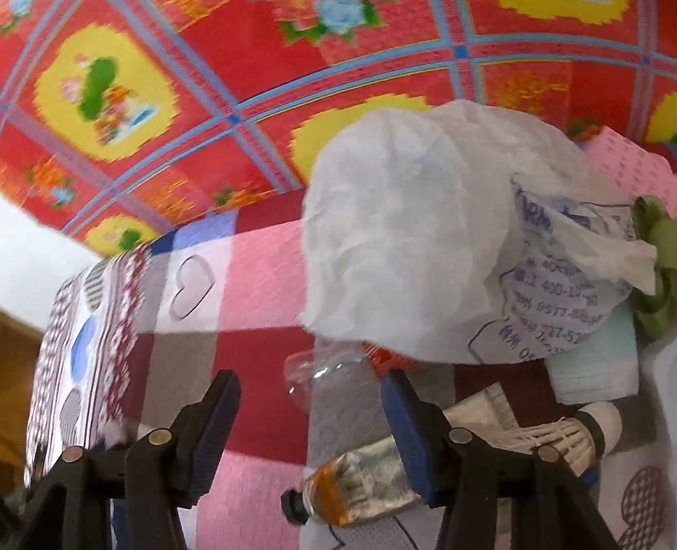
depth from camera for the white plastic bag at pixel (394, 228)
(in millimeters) 100mm
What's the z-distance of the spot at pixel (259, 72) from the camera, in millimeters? 152mm
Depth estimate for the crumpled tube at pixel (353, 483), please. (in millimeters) 119mm
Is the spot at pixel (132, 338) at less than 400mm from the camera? Yes
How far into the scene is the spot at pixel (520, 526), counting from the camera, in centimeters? 4.9cm
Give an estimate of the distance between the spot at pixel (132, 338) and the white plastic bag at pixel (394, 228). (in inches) 10.2in
